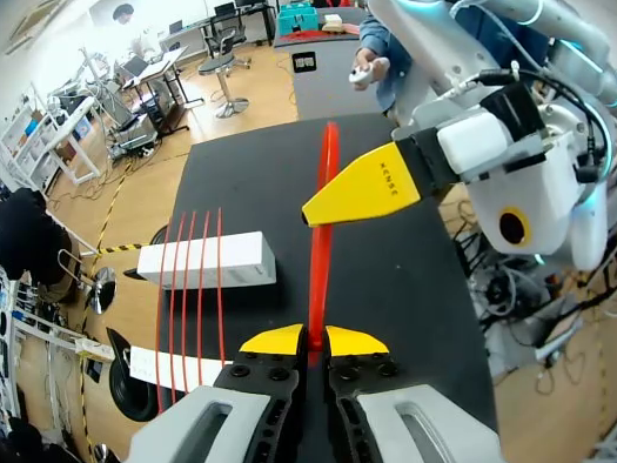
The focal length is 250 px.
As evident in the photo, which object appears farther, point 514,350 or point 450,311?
point 514,350

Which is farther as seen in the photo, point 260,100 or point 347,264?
point 260,100

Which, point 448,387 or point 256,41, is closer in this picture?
point 448,387

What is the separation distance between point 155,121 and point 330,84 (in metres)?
1.967

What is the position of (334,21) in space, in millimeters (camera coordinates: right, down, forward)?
(169, -1506, 1311)

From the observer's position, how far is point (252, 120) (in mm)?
2145

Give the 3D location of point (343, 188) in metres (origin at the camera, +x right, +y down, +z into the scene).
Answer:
(0.014, -0.018, 0.101)

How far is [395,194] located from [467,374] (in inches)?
18.73

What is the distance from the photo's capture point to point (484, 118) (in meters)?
0.079

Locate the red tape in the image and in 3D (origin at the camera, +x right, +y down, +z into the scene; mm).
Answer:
(321, 237), at (6, 3, 114)

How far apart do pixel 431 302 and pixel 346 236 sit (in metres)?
0.232

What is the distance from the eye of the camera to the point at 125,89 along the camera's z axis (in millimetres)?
1556

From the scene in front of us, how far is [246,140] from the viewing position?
751 mm

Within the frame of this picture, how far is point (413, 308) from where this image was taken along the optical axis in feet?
1.443

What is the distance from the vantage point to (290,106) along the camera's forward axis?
7.240 feet

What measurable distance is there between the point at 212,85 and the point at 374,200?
351.4cm

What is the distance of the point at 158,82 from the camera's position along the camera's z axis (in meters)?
2.167

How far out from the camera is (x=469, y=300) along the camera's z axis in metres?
0.427
